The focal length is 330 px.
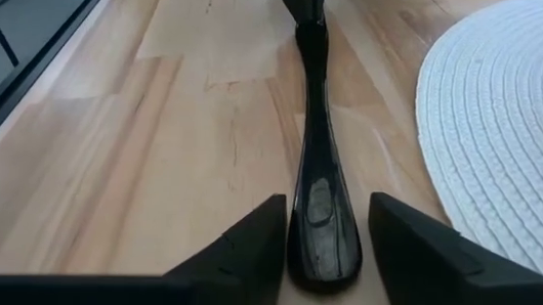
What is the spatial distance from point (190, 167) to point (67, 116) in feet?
0.28

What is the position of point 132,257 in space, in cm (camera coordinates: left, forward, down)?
(4.2, 10.3, 3.2)

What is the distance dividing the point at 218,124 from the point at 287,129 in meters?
0.03

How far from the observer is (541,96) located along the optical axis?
0.444ft

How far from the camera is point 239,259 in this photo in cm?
6.3

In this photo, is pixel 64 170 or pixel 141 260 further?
pixel 64 170

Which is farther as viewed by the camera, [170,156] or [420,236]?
[170,156]

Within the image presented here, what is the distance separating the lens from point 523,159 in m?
0.11

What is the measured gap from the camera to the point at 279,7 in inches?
8.69

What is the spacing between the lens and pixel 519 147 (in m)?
0.11

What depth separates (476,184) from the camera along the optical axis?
102 millimetres

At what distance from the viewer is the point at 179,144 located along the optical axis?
13.5cm

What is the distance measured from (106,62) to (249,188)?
140 mm

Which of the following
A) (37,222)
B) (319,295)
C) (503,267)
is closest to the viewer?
(503,267)

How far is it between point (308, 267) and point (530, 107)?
0.390 ft

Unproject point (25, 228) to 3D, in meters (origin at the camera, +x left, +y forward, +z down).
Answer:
(0.088, 0.125, 0.027)

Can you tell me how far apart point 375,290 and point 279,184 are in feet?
0.15

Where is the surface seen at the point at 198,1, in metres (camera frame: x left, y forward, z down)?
(0.054, 0.252, -0.113)

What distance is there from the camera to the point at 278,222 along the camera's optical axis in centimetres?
8.2

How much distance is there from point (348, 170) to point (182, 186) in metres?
0.06

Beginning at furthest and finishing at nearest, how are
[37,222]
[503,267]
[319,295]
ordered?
1. [37,222]
2. [319,295]
3. [503,267]

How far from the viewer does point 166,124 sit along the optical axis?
0.480ft

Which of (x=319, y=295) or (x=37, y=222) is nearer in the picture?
(x=319, y=295)
